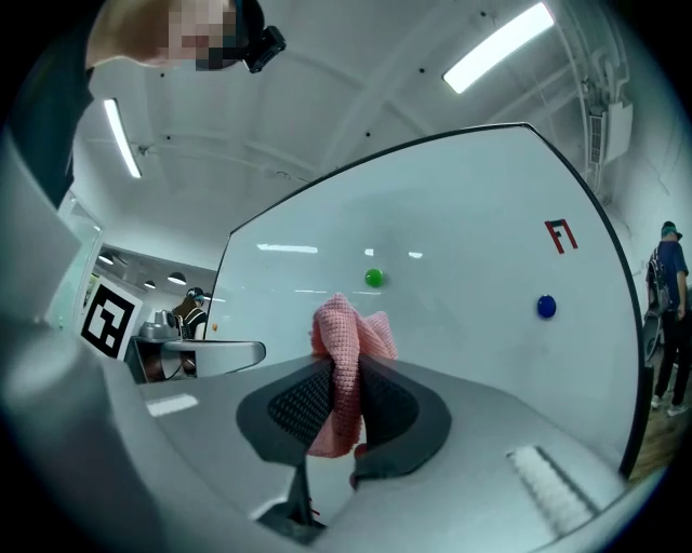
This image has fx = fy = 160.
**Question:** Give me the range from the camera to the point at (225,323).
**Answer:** 48.7 cm

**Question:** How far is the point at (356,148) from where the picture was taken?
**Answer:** 206.4 cm

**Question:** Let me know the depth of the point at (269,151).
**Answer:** 204.4 cm

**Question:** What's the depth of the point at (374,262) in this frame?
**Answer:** 29.1 cm

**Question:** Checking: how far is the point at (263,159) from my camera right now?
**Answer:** 216.8 cm

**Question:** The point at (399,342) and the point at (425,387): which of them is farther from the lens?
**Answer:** the point at (399,342)

